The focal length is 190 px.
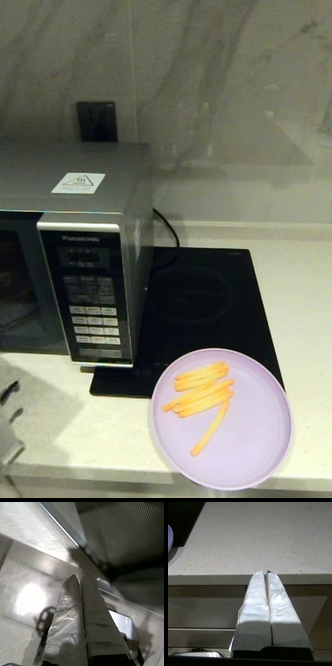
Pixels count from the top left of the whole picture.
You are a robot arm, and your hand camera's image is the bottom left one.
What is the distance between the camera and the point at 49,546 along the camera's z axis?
357 millimetres

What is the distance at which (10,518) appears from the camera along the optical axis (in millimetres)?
346

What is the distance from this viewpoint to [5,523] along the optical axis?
34.5 cm

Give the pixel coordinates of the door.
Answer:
[134,532]

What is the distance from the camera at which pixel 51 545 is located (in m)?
0.358

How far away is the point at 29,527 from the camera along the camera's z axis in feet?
1.155

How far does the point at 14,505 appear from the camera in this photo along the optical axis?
0.347m

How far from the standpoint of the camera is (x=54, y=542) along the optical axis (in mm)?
359

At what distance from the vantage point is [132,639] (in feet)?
3.248
